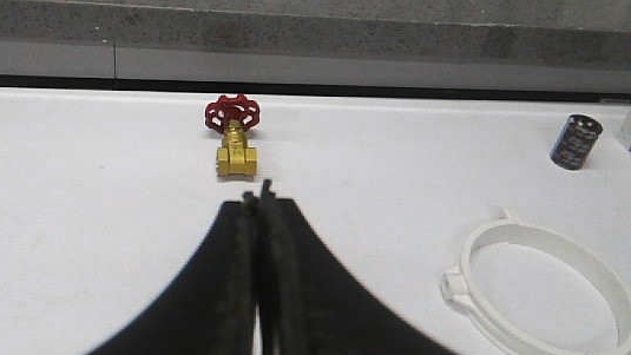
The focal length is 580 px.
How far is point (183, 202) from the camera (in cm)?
47.4
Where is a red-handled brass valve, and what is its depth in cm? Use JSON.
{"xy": [231, 116], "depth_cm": 53.1}
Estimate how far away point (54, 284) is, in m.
0.398
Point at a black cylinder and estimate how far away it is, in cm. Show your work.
Location: (582, 130)
Opposite edges: (561, 167), (589, 117)
Apparent size = √((589 - 561)² + (167 - 117)²) = 57 px
Physical size ≈ 5.4 cm
Depth = focal length · physical size / apparent size = 580 · 5.4 / 57 = 54.9 cm
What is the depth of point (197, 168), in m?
0.510
